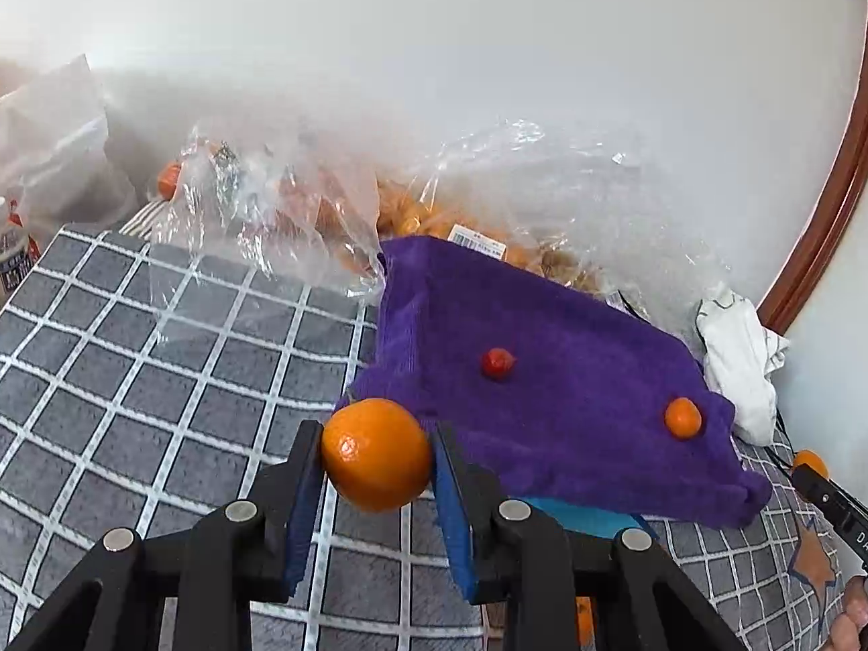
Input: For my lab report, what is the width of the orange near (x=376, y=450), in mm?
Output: about 28mm
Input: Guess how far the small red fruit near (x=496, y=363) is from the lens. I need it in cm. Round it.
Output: about 28cm
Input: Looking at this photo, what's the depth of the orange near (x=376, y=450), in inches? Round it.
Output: about 4in
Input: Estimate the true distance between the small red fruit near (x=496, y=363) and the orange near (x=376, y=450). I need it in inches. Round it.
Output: about 8in
